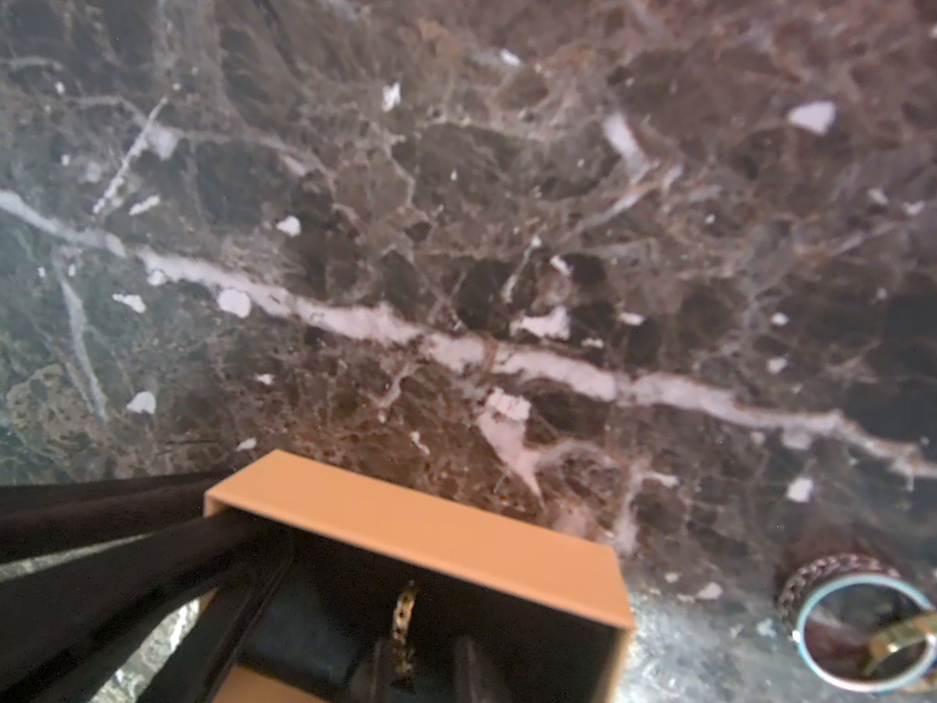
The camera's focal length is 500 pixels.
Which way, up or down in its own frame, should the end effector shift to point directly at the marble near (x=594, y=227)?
up
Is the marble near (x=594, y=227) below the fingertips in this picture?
no
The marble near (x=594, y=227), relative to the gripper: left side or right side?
right
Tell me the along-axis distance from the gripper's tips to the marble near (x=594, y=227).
3.2 centimetres
